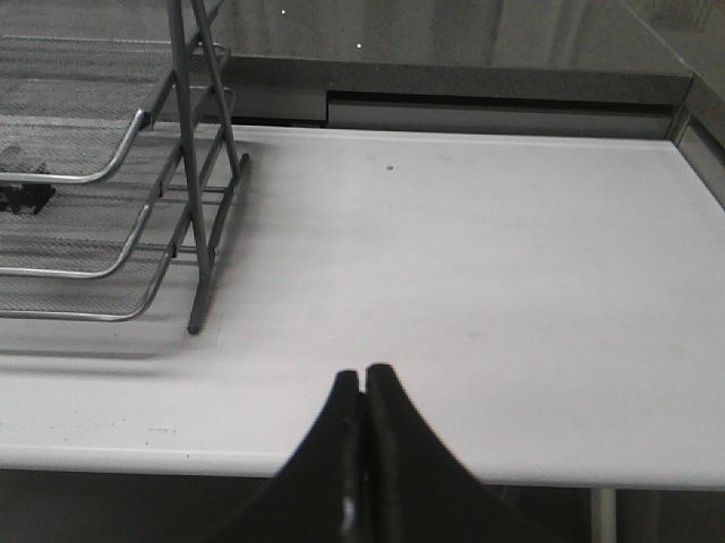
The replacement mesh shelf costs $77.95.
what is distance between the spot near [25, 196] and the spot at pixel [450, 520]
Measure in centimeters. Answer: 46.4
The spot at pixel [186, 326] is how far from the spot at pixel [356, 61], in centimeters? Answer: 39.0
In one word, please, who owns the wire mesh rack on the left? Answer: Unknown
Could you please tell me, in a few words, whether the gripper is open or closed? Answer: It looks closed.
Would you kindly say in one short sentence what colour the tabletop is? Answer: The tabletop is white.
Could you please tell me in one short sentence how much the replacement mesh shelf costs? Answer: The replacement mesh shelf costs $77.95.
